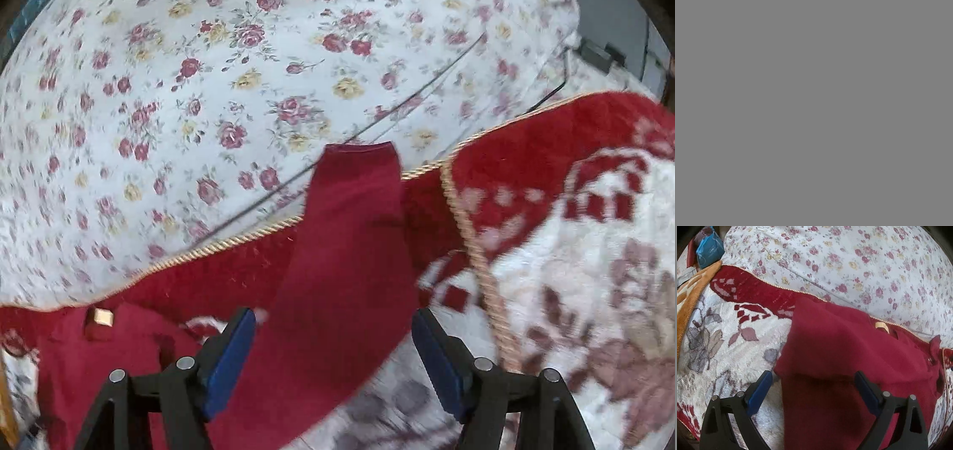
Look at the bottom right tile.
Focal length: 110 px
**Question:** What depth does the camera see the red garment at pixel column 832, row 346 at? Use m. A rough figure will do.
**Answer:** 0.14 m.

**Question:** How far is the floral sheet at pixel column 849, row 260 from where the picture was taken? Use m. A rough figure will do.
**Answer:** 0.22 m.

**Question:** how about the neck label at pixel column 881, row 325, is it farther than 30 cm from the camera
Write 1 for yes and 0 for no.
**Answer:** 0

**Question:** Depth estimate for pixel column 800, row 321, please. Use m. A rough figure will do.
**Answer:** 0.16 m.

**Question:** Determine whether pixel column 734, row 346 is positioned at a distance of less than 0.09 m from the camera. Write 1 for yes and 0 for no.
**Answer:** 0

